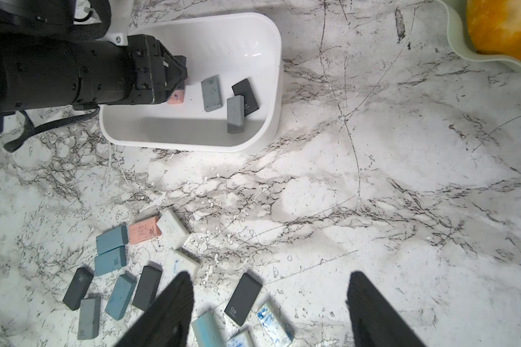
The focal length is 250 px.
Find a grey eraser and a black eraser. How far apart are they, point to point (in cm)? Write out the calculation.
Grey eraser: at (211, 84), depth ≈ 36.7 cm
Black eraser: at (247, 290), depth ≈ 28.6 cm
Offset in the image plane ≈ 24.6 cm
Depth offset = 36.7 - 28.6 = 8.1 cm
Straight-line distance = sqrt(offset in the image plane^2 + depth offset^2) = sqrt(24.6^2 + 8.1^2) = 25.9 cm
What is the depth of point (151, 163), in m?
0.379
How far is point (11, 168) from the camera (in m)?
0.467
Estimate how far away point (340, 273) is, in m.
0.271
